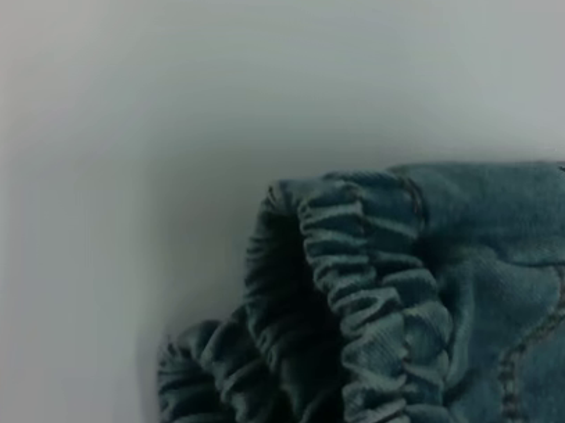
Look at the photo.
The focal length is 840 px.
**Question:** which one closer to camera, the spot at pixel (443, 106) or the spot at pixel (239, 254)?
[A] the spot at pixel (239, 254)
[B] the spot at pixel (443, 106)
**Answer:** [A]

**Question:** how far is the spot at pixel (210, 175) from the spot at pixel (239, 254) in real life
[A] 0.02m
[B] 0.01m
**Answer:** [A]

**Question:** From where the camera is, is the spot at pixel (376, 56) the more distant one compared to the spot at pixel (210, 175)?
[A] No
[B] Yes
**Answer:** [B]

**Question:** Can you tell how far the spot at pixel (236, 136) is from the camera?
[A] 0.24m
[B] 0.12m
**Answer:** [A]

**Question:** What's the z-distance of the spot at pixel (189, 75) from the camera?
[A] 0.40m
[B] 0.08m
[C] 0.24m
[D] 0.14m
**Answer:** [C]

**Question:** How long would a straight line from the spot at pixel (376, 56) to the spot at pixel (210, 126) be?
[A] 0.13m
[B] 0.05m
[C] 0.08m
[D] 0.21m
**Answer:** [C]

